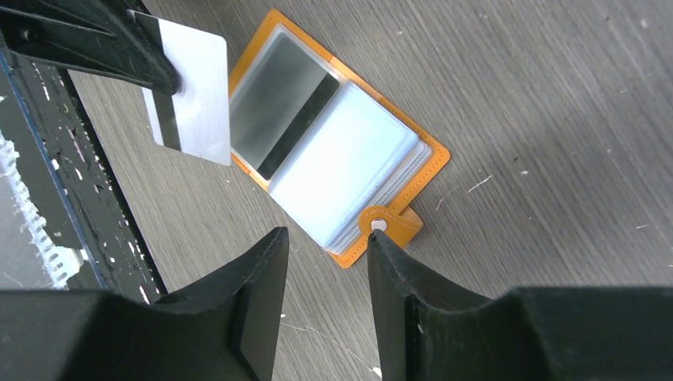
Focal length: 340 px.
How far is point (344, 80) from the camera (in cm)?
22.1
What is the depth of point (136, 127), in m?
0.29
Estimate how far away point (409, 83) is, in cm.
21.4
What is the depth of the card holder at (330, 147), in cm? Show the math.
Real span ~ 9.9 cm
Opposite edges: (277, 202), (372, 88)
Span in pixels = sqrt((372 - 277)**2 + (202 - 88)**2) = 148 px
Depth = focal length * real span / span in pixels = 340 * 9.9 / 148 = 22.7 cm
